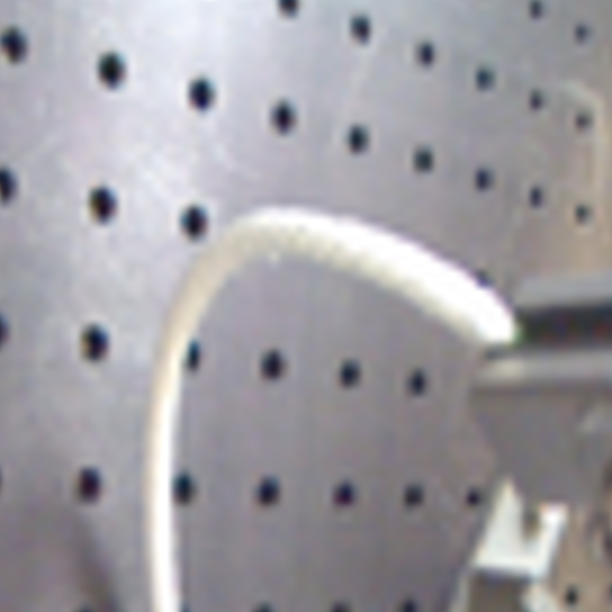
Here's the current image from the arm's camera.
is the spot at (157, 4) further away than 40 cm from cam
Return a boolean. false
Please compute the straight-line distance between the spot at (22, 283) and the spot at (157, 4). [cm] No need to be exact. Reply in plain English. I'd say 6 cm.
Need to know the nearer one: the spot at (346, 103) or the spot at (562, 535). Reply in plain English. Closer: the spot at (346, 103)
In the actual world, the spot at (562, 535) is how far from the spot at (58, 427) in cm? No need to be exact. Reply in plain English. 18 cm or so.
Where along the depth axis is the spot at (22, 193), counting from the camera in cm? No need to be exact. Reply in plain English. About 21 cm.
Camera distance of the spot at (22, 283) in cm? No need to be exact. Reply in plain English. Approximately 21 cm.
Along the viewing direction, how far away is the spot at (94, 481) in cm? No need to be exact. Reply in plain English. 22 cm, roughly.
